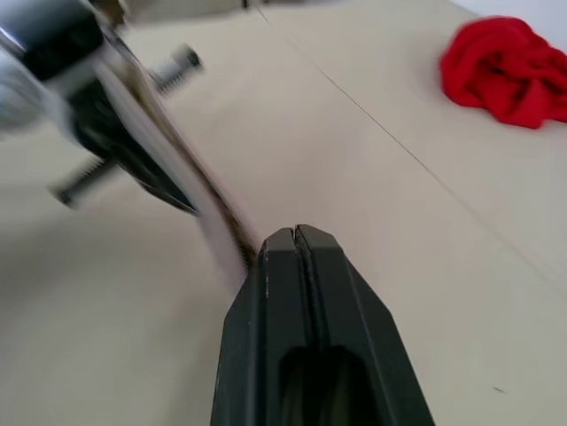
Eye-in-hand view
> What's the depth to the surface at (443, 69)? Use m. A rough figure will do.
Approximately 0.46 m
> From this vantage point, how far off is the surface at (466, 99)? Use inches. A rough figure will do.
Approximately 17 in
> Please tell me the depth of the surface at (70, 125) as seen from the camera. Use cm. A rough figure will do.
Approximately 20 cm
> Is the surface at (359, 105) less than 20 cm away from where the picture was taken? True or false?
False
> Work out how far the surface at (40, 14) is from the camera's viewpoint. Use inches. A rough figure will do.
Approximately 6 in
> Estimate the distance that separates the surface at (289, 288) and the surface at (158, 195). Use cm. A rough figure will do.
Approximately 13 cm
